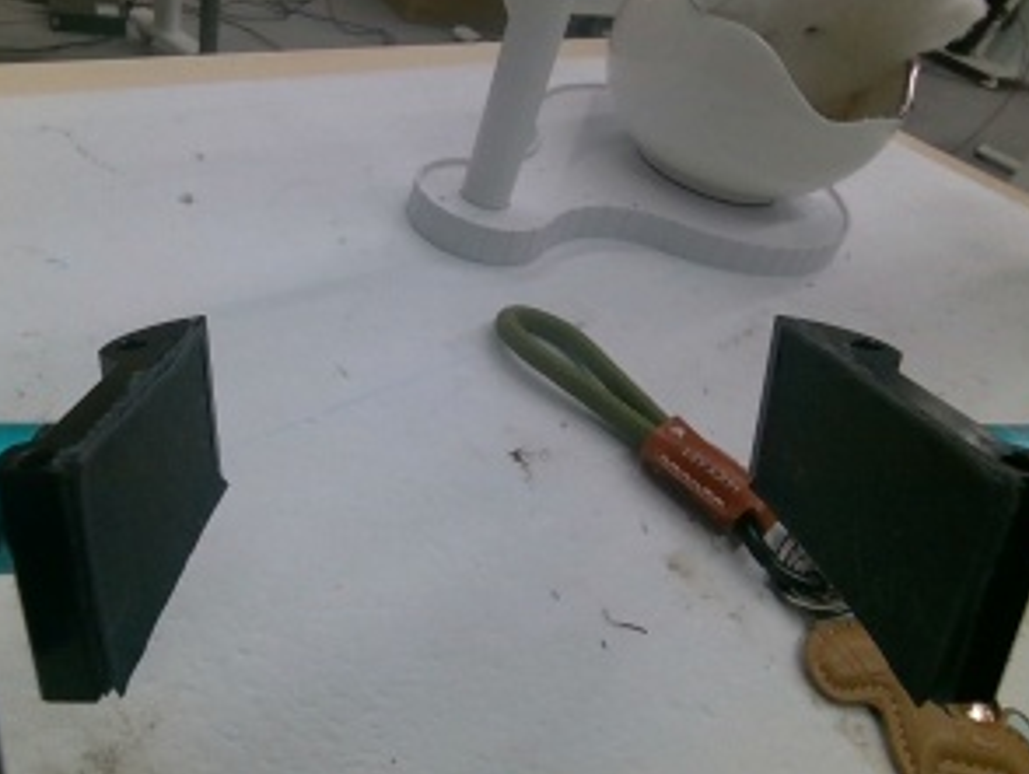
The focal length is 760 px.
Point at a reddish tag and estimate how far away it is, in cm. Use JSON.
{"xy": [691, 467], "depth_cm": 21.3}
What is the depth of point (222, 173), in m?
0.299
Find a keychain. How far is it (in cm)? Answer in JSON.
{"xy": [953, 740], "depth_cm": 17.2}
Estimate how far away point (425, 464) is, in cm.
20.8
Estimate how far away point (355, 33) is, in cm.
232.4
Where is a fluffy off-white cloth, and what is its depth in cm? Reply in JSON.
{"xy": [855, 1], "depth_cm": 30.4}
